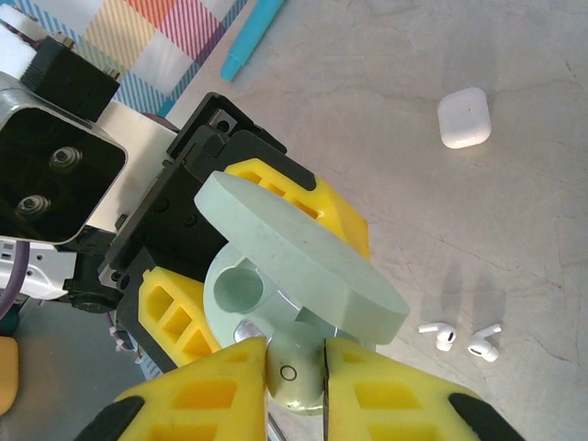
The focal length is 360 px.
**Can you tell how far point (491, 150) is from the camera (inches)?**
13.4 inches

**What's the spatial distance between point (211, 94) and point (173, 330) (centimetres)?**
9.7 centimetres

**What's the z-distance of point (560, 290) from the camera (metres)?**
0.283 metres

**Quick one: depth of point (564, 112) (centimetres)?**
31.7 centimetres

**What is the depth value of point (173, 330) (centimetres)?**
12.4 centimetres

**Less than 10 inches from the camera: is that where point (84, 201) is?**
yes

